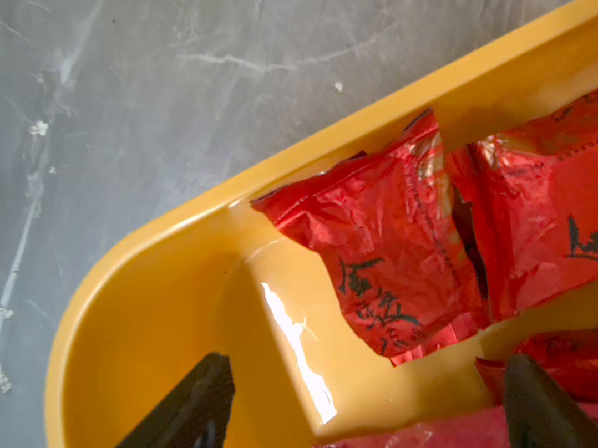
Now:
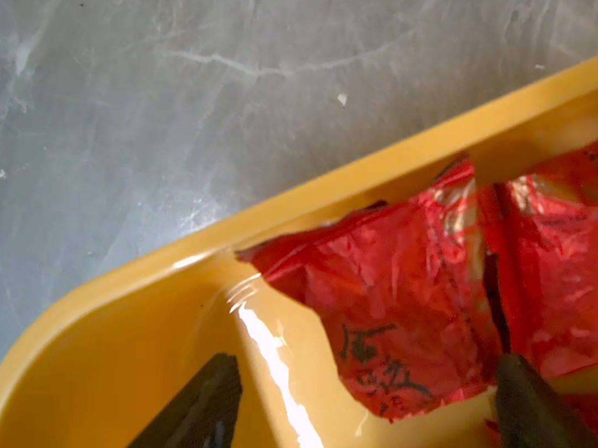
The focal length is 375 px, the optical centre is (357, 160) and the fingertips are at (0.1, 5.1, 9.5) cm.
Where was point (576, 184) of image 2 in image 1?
[537, 139]
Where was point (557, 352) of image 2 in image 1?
[528, 285]
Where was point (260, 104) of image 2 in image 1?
[268, 95]
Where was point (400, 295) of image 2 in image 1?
[384, 232]
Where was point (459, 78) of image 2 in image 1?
[439, 60]
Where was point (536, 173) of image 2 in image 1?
[501, 132]
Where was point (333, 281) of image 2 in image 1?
[330, 224]
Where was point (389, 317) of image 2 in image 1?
[378, 251]
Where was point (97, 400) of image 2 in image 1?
[143, 346]
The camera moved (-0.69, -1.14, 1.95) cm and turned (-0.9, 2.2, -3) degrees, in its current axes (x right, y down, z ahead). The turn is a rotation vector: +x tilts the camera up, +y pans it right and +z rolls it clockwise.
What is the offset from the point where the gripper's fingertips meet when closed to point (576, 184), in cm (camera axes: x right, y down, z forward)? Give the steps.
Match in image 1: (537, 139)
Lens distortion: small
Corrected for the turn = (537, 139) rotated by (0.9, -2.2, 3) degrees = (521, 142)
Parallax in x = 521 − 576 = -55 px
Pixels from centre = 521 − 357 = 164 px
Depth = (focal length × move right − pixels from centre × move ahead) / parallax = (375 × (-0.69) − 164 × 1.95) / (-55) = (-258.75 − 319.8) / (-55) = -578.55 / (-55) = 10.5 cm
Right of the camera = (x − centre x) × depth / focal length = (576 − 357) × 10.5 / 375 = 6.1 cm
Down from the camera = (y − centre y) × depth / focal length = (184 − 160) × 10.5 / 375 = 0.7 cm
Offset = (right, down, depth) − fingertips = (6.1, 0.7, 10.5) − (0.1, 5.1, 9.5) = (6.0, -4.4, 1.0) cm
Between the fingers? no
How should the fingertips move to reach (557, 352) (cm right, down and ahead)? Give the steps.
Match in image 1: (528, 285)
Lens distortion: small
Corrected for the turn = (528, 285) rotated by (0.9, -2.2, 3) degrees = (504, 285)
Parallax in y = 285 − 352 = -67 px
Pixels from centre = 285 − 160 = 125 px
Depth = (focal length × move down − pixels from centre × move ahead) / parallax = (375 × (-1.14) − 125 × 1.95) / (-67) = (-427.5 − 243.75) / (-67) = -671.25 / (-67) = 10.0 cm
Right of the camera ≈ 5.3 cm
Down from the camera ≈ 4.8 cm
Offset = (right, down, depth) − fingertips = (5.3, 4.8, 10.0) − (0.1, 5.1, 9.5) = (5.2, -0.3, 0.5) cm
Between the fingers? no
